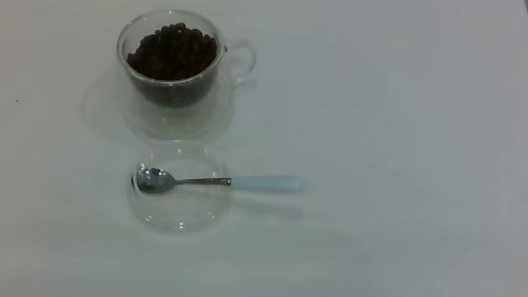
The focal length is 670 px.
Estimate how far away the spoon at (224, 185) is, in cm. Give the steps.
Physical size ≈ 13.6 cm
Endpoints: (132, 177), (293, 191)
Size in the image = √((293 − 132)² + (191 − 177)²) = 162 px
Distance from the camera = focal length × physical size ÷ size in the image = 670 × 13.6 ÷ 162 = 56.2 cm
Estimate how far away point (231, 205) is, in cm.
56.6
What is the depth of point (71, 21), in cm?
68.4
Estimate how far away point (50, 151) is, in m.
0.595
